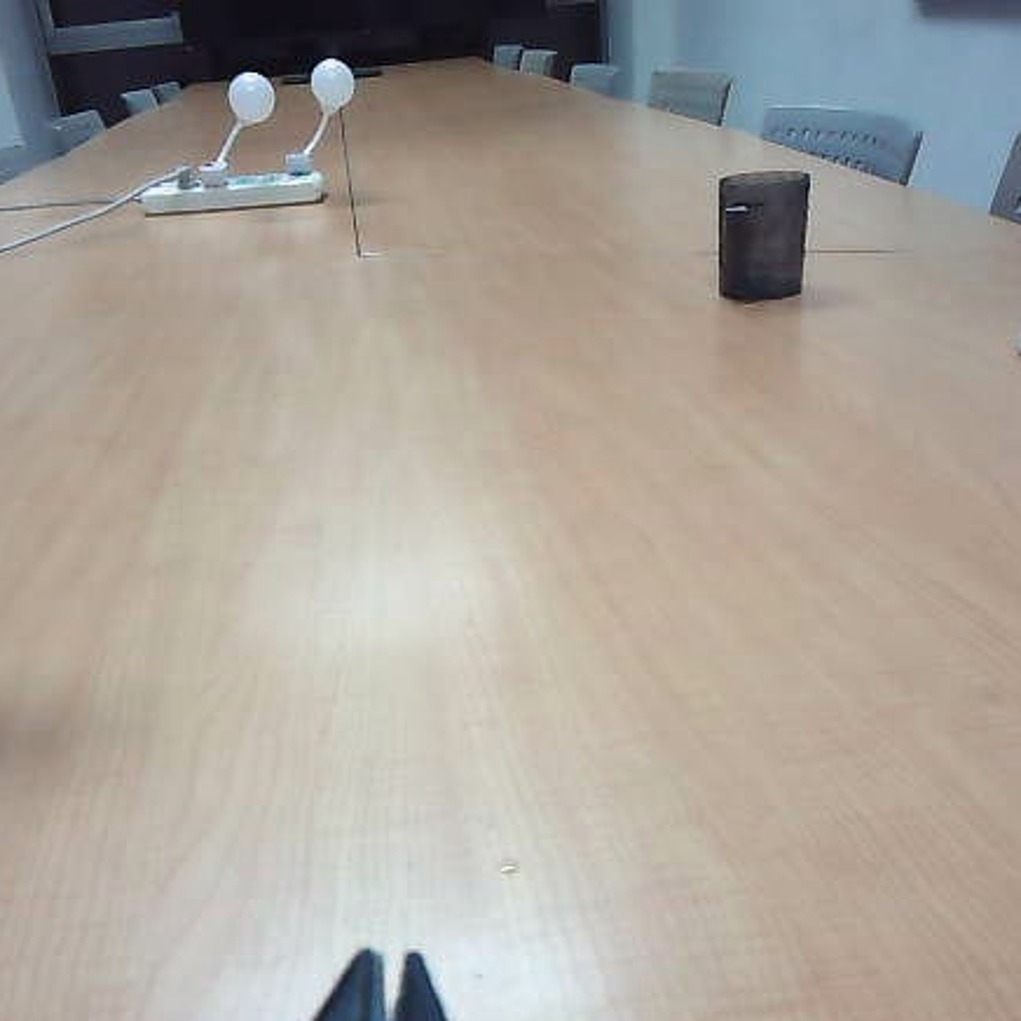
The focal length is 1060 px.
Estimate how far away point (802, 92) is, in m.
3.68
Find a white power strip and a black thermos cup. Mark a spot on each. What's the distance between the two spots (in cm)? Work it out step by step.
White power strip: at (272, 188), depth ≈ 160.2 cm
Black thermos cup: at (762, 204), depth ≈ 87.8 cm
Gap in the image plane ≈ 60.2 cm
Depth gap = 160.2 − 87.8 = 72.4 cm
Straight-line distance = √(gap in the image plane² + depth gap²) = √(60.2² + 72.4²) = 94.2 cm
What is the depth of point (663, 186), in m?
1.46
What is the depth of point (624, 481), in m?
0.59
